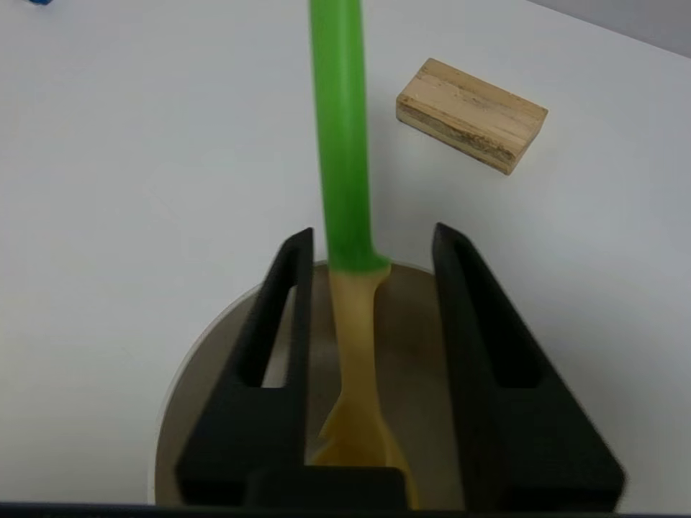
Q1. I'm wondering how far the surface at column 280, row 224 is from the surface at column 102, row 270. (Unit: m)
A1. 0.088 meters

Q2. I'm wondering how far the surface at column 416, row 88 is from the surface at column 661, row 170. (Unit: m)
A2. 0.126 meters

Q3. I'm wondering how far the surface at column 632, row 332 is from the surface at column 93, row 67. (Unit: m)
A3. 0.319 meters

